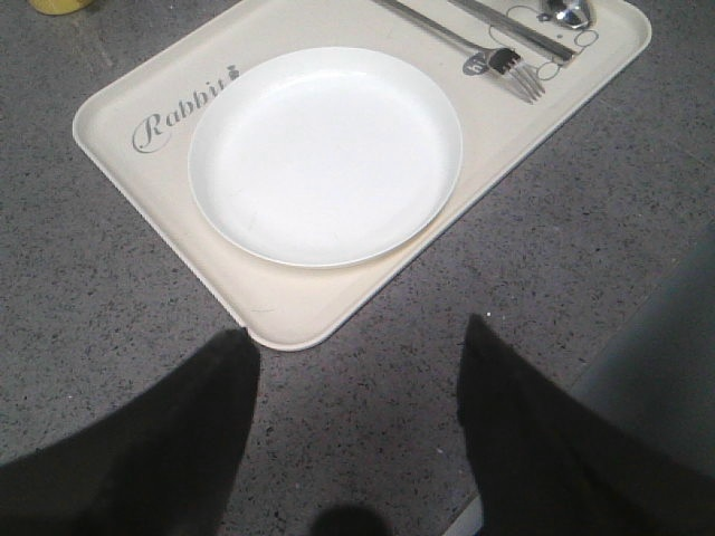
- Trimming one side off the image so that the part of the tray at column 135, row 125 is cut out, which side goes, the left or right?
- left
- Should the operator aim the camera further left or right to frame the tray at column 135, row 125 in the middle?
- left
